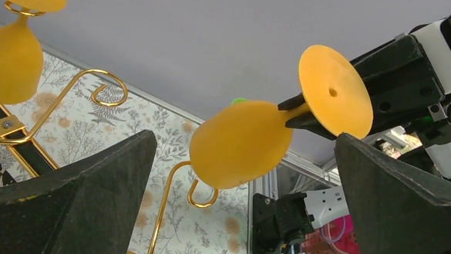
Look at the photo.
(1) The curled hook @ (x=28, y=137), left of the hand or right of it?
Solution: Relative to the end effector, the curled hook @ (x=28, y=137) falls on the left.
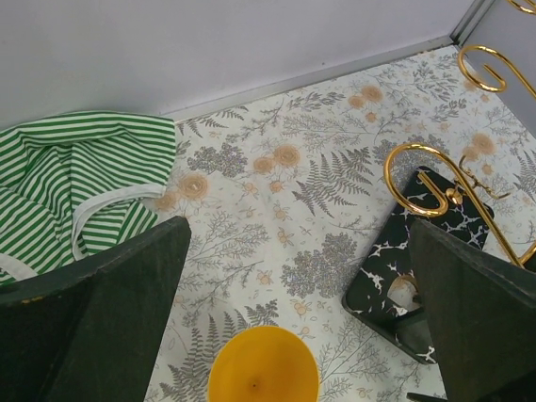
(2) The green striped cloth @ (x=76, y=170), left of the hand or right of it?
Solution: Relative to the end effector, the green striped cloth @ (x=76, y=170) falls on the left.
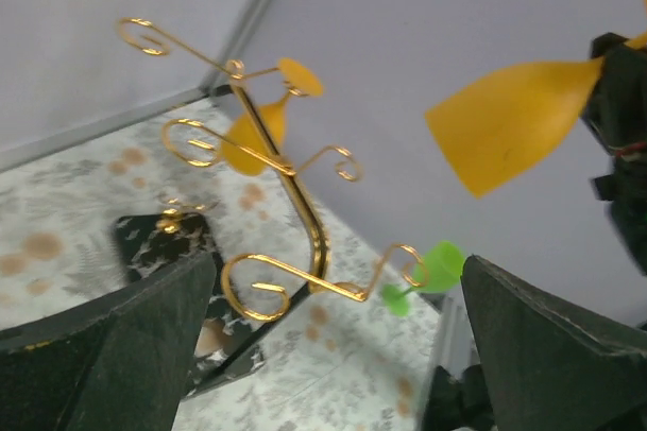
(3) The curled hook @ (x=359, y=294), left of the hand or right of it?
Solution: Relative to the end effector, the curled hook @ (x=359, y=294) falls on the right.
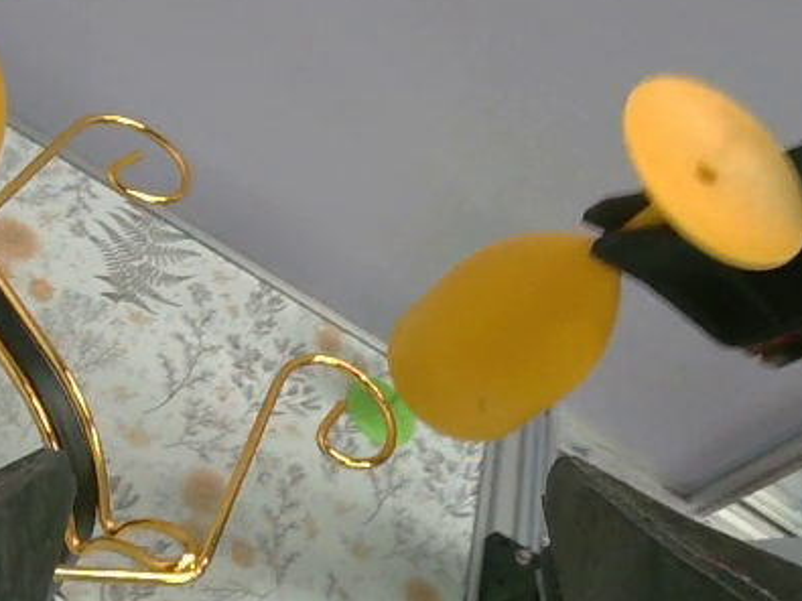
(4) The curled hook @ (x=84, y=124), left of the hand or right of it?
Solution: Relative to the end effector, the curled hook @ (x=84, y=124) falls on the left.
